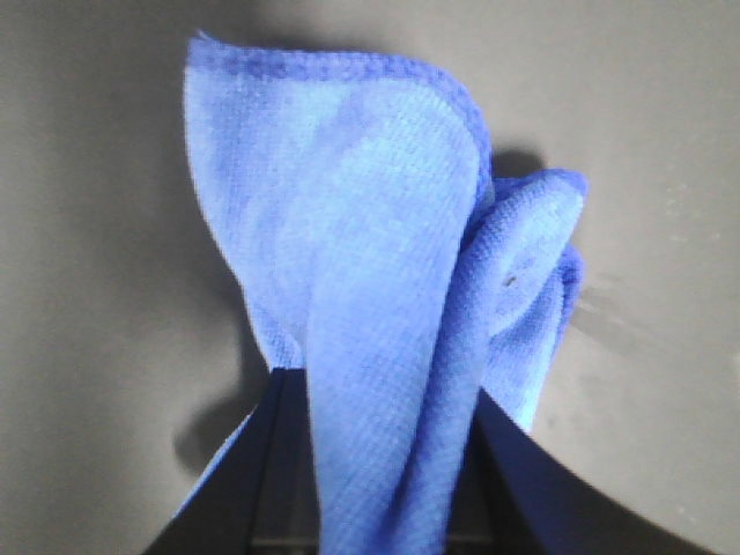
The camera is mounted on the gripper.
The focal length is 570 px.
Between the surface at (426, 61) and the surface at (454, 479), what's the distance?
Approximately 10.1 centimeters.

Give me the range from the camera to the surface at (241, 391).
Roughly 15.9 centimeters.

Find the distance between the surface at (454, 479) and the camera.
Depth: 8.5 centimeters.

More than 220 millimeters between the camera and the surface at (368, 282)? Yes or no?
No

